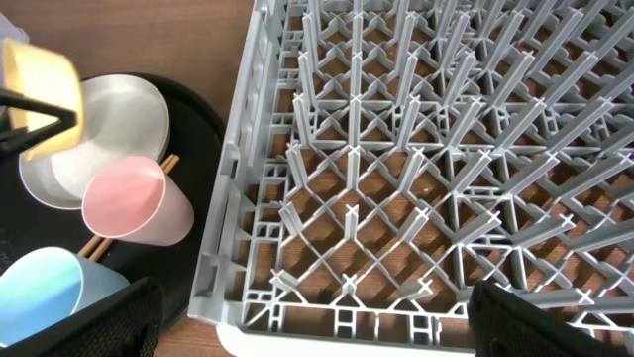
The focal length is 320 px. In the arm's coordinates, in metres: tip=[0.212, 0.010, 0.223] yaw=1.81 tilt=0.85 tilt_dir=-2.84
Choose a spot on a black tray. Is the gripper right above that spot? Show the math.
Black tray: pixel (38, 226)
Spot straight below the gripper: (333, 313)
Gap right in the picture ≈ -0.343 m
Gap up in the picture ≈ 0.093 m
Picture right, in the arm's axes = (cos(yaw), sin(yaw)) = (cos(1.81), sin(1.81)) = (-0.237, 0.972)
Picture up, in the arm's axes = (-sin(yaw), cos(yaw)) = (-0.972, -0.237)
Move = gap right · picture right + gap up · picture up = -0.343 · (-0.237, 0.972) + 0.093 · (-0.972, -0.237) = (-0.009, -0.355) m
Target = tip + move = (0.212, 0.010) + (-0.009, -0.355) = (0.203, -0.345) m
Length of the move = √((-0.009)² + (-0.355)²) = 0.355 m
Lined up (within 0.02 m)? 0.355 ≥ 0.02, so no
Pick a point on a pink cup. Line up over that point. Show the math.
Pink cup: pixel (137, 209)
Spot straight below the gripper: (333, 313)
Gap right in the picture ≈ -0.193 m
Gap up in the picture ≈ 0.094 m
Picture right, in the arm's axes = (cos(yaw), sin(yaw)) = (cos(1.81), sin(1.81)) = (-0.237, 0.972)
Picture up, in the arm's axes = (-sin(yaw), cos(yaw)) = (-0.972, -0.237)
Move = gap right · picture right + gap up · picture up = -0.193 · (-0.237, 0.972) + 0.094 · (-0.972, -0.237) = (-0.046, -0.210) m
Target = tip + move = (0.212, 0.010) + (-0.046, -0.210) = (0.166, -0.200) m
Length of the move = √((-0.046)² + (-0.210)²) = 0.215 m
Lined up before the move (within 0.02 m)? 0.215 ≥ 0.02, so no
